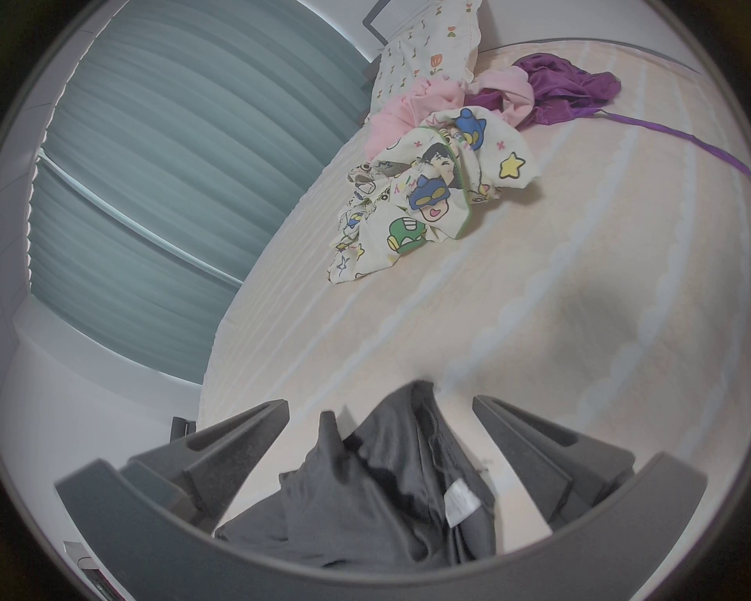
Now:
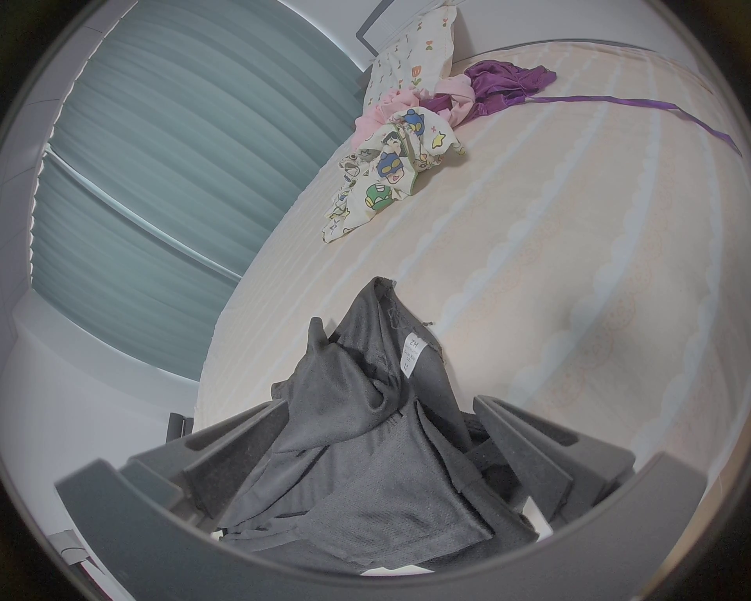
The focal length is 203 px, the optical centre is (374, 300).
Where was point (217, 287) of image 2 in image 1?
[217, 291]
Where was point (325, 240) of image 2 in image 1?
[331, 280]
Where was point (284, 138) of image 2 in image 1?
[284, 134]
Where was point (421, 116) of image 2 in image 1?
[481, 122]
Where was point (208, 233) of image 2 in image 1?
[205, 236]
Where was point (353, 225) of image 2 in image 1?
[369, 269]
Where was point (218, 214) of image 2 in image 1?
[215, 217]
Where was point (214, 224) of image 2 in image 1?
[211, 227]
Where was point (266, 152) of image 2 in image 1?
[266, 150]
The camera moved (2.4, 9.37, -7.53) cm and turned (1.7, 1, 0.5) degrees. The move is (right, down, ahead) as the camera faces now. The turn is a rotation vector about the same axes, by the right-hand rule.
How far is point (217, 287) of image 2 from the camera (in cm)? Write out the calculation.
Match in image 1: (217, 291)
Lens distortion: too large to triangulate
Depth by eye ≈ 142.5 cm
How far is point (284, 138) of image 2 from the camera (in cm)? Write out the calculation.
Match in image 1: (284, 134)
Lens distortion: too large to triangulate
Depth by eye ≈ 107.4 cm
